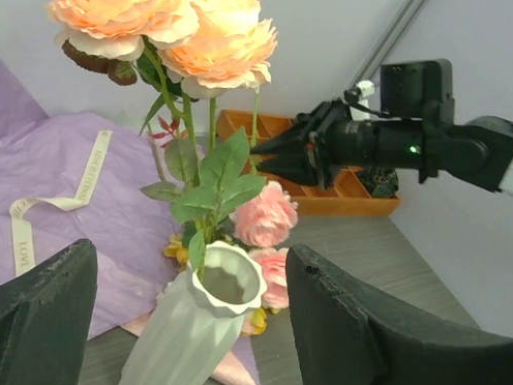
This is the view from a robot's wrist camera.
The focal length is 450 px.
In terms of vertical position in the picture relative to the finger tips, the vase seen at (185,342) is further down.
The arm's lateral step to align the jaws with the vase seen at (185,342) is 0.7 centimetres to the left.
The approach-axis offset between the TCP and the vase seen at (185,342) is 6.8 centimetres.
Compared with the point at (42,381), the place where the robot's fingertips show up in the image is higher.
